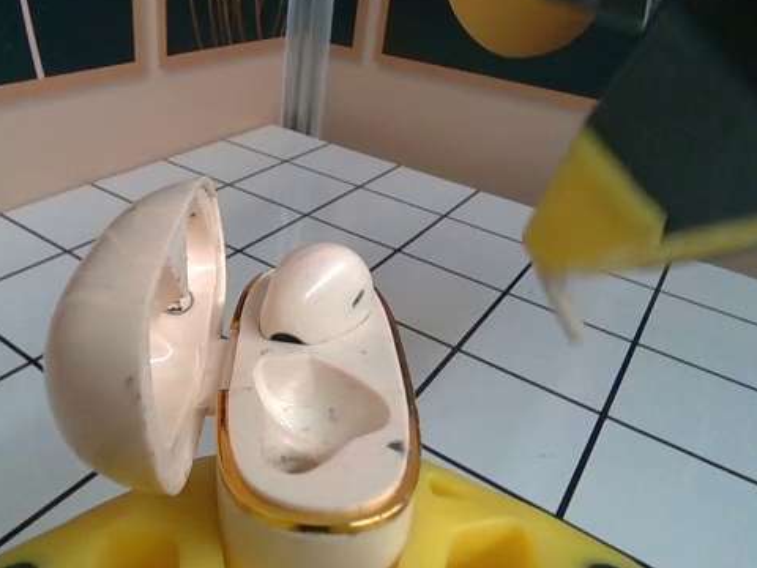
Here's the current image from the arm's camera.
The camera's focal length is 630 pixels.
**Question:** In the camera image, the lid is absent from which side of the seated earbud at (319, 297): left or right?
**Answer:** right

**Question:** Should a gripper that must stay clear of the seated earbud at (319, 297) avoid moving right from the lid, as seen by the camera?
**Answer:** yes

